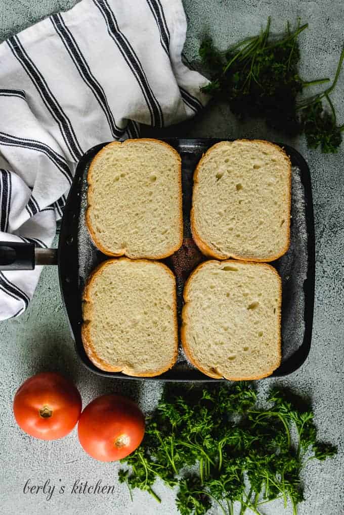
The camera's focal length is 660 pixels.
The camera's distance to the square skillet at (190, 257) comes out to 71.8 cm.
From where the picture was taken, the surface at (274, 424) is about 77.5 cm away.
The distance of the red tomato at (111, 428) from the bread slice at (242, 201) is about 28.0 cm.
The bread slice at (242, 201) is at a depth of 68.9 cm.
